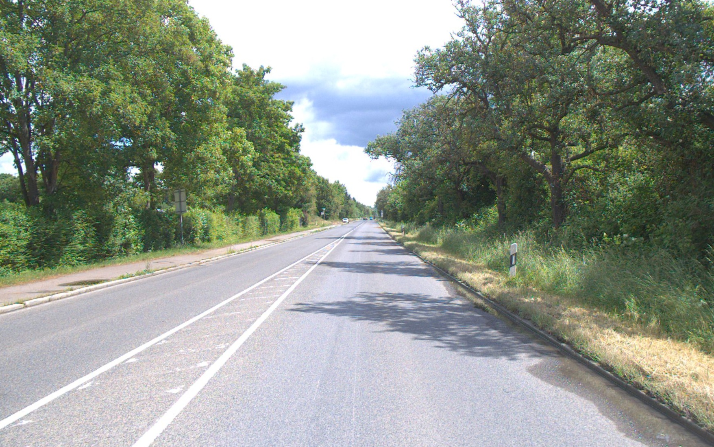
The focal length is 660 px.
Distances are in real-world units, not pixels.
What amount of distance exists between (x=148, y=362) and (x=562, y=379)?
173 inches

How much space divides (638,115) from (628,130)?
1.59 m

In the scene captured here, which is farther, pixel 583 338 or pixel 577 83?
pixel 577 83

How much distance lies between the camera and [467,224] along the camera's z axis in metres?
41.0

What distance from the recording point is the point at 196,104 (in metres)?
30.1

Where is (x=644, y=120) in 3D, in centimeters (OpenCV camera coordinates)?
(592, -202, 1335)

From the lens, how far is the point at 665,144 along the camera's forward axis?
13.2 metres

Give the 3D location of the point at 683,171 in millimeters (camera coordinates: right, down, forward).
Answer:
(7546, -1149, 14985)

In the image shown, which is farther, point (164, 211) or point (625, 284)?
point (164, 211)

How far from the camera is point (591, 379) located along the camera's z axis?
7221 mm

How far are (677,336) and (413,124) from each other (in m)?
46.4

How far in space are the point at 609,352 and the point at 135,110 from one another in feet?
59.7

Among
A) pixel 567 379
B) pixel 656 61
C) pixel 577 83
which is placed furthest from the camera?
pixel 577 83

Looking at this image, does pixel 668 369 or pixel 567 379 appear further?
pixel 567 379

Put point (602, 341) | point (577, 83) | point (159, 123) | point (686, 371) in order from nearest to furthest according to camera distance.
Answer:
point (686, 371) → point (602, 341) → point (577, 83) → point (159, 123)

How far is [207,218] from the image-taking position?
41.8 meters

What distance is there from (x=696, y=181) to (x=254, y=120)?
42.3 meters

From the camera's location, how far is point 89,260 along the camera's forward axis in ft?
81.0

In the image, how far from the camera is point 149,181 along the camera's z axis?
3230 centimetres

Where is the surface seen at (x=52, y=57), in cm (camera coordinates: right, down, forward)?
(-988, -514, 2157)

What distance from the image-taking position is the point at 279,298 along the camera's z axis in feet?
42.3

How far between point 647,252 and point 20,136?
2009 centimetres

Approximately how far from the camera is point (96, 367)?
7108mm
